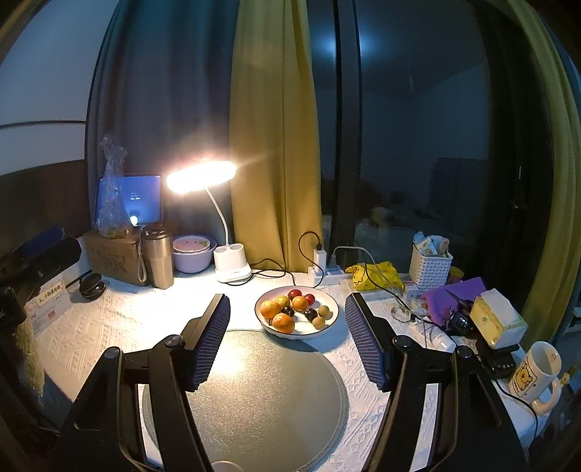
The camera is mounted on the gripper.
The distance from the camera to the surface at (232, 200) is 623mm.
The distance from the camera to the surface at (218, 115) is 546mm.
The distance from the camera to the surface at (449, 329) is 357mm.
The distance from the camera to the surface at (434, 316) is 390mm.
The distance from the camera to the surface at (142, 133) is 555mm.
